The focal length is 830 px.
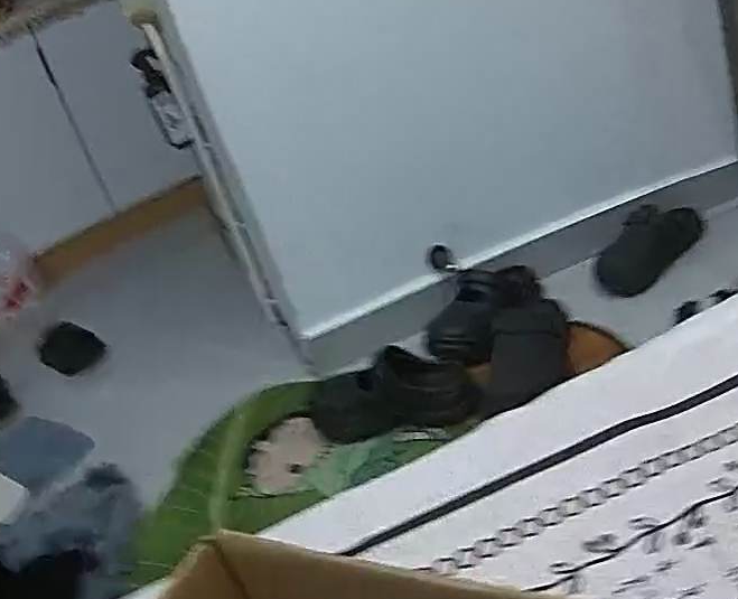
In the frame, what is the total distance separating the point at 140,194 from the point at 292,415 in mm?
1302

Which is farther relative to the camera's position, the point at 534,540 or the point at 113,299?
the point at 113,299

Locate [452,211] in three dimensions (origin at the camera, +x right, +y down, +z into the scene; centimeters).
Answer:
(13.5, -14.6, 136.0)

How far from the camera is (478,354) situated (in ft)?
4.005

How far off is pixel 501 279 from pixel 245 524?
0.550 m

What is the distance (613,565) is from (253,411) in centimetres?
106.4

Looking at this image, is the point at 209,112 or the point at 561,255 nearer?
the point at 209,112

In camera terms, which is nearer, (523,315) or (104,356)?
(523,315)

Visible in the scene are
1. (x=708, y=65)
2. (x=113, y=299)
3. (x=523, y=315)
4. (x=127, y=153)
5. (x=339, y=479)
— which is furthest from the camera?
(x=127, y=153)

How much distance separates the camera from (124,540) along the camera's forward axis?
1.149 m

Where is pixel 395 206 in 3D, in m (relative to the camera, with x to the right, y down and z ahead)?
(0.042, -0.149, 1.332)

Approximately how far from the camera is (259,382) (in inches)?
55.88

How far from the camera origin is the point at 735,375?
38.6 cm

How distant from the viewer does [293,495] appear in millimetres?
1124

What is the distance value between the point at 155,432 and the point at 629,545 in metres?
1.179

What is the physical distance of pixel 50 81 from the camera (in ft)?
7.107

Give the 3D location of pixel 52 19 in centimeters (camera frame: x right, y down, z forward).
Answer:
(-86.4, -80.4, 211.1)

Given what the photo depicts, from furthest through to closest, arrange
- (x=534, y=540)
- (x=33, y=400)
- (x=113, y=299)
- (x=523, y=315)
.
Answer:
(x=113, y=299) → (x=33, y=400) → (x=523, y=315) → (x=534, y=540)

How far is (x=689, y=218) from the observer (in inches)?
54.74

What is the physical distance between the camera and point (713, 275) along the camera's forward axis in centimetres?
130.0

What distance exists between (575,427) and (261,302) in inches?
48.22

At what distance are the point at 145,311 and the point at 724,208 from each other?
4.074ft

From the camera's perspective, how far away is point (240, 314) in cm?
167.0
